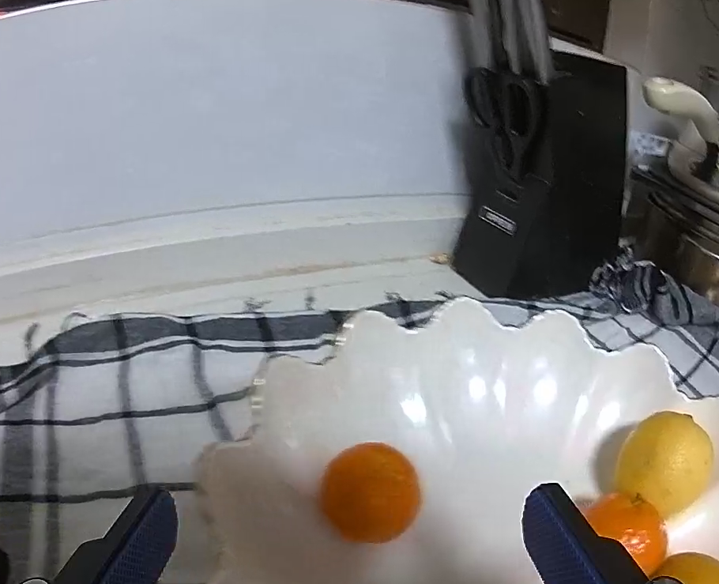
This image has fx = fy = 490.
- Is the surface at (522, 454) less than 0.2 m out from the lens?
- no
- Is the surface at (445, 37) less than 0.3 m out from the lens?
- no
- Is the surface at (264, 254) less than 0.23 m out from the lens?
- no
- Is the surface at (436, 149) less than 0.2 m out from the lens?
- no
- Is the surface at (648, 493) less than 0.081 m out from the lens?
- no
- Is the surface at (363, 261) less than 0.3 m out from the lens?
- no
